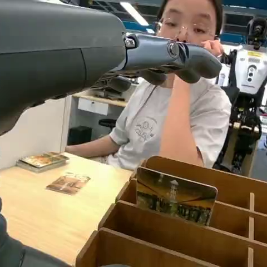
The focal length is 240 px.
estimated depth of pixel [22, 124]: 490 mm
z offset pixel [244, 125] from pixel [118, 212]: 1689 mm
Euclidean pixel [196, 191]–pixel [244, 125]: 1923 mm
farther one between pixel [142, 209] and pixel [196, 191]: pixel [142, 209]
farther of pixel [251, 150] and pixel [94, 226]: pixel [251, 150]
